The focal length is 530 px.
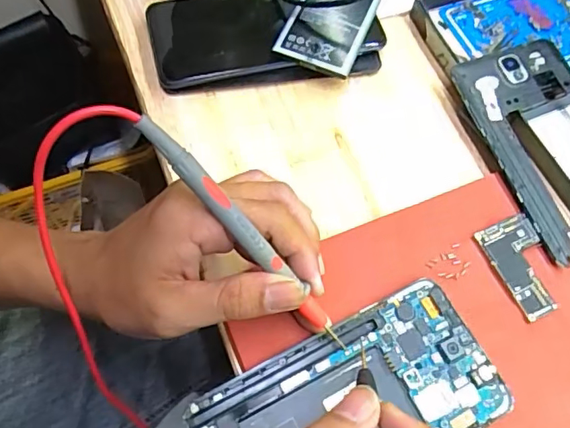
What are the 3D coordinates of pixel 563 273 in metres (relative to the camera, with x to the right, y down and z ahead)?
(0.157, 0.033, 0.300)

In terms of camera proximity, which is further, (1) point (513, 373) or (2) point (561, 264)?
(2) point (561, 264)

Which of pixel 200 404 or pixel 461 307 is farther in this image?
pixel 461 307

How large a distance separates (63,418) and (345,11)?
0.363m

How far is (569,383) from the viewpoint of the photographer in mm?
274

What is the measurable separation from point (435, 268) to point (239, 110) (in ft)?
0.541

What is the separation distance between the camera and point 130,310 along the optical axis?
0.794ft

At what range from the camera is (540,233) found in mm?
308

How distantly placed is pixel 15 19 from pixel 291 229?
845 millimetres

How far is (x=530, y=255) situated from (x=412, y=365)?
9.8 centimetres

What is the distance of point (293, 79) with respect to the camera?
0.362 meters

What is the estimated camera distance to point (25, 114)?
0.946m

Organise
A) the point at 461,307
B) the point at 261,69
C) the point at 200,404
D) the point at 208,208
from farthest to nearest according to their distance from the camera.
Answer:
the point at 261,69 > the point at 461,307 > the point at 200,404 > the point at 208,208

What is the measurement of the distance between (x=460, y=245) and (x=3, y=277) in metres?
0.253

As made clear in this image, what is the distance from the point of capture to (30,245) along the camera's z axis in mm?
288

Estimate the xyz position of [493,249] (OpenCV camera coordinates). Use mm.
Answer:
(118, 20, 303)

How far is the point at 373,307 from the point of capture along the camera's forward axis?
0.927ft

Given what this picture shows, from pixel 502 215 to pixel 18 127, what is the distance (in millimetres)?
924

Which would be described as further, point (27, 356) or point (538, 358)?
point (27, 356)

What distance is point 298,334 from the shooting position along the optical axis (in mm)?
280

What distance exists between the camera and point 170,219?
23.6 centimetres

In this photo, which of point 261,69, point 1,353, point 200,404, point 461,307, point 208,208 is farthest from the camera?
point 1,353

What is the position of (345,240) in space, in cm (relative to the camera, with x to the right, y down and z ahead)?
(3.4, 1.5, 30.3)
